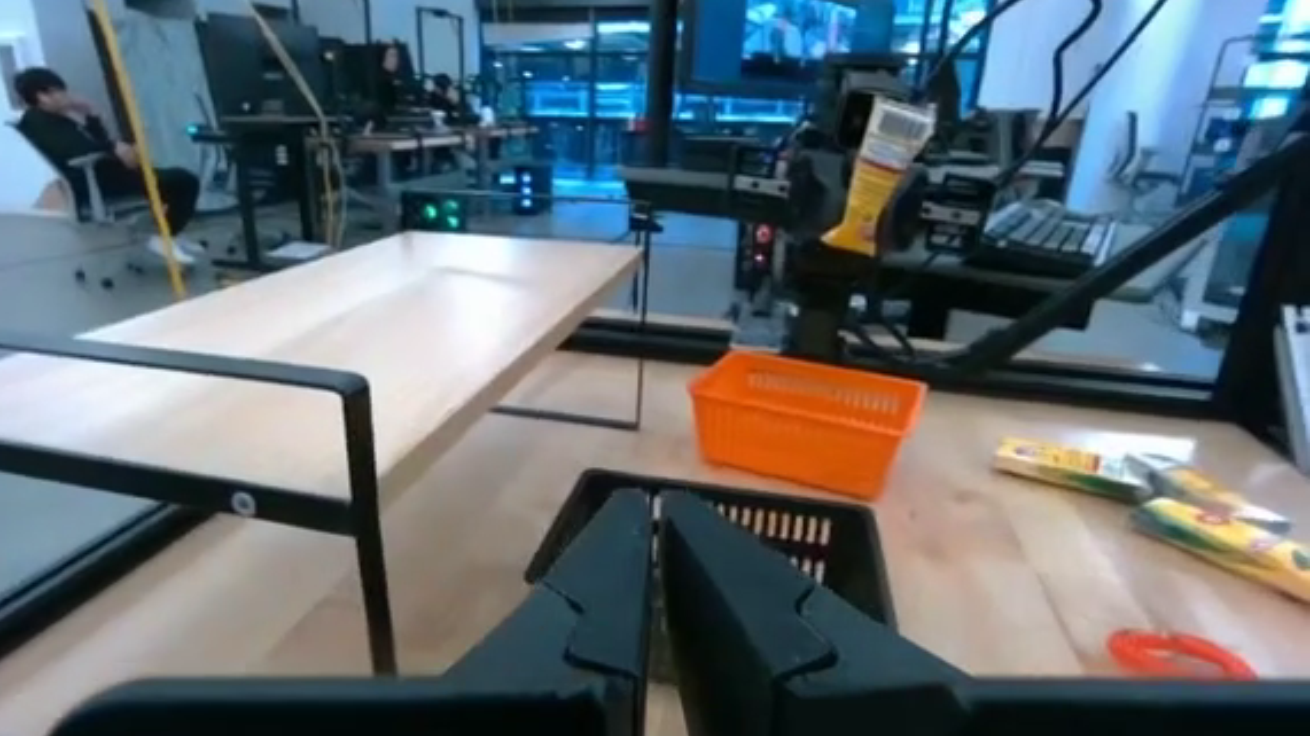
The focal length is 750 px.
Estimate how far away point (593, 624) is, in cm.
6.6
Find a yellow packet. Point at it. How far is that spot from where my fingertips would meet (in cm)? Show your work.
Where the fingertips would meet: at (650, 515), depth ≈ 11.0 cm
Yellow packet: at (900, 127), depth ≈ 49.9 cm
Ahead = object depth - fingertip depth = 49.9 - 11.0 = 38.9 cm
Right of the fingertips ≈ 20.5 cm
Down from the fingertips ≈ -19.4 cm
Straight-line distance = √(ahead² + right² + down²) = √(38.9² + 20.5² + (-19.4)²) = 48.1 cm
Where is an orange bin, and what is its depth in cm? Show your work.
Position in the image: (808, 423)
Opposite edges: (690, 392), (900, 443)
Size in the image = √((900 - 690)² + (443 - 392)²) = 216 px
Physical size ≈ 14.6 cm
Depth = focal length · physical size / size in the image = 750 · 14.6 / 216 = 50.7 cm
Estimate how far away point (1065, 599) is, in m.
0.412
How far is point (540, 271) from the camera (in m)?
0.480
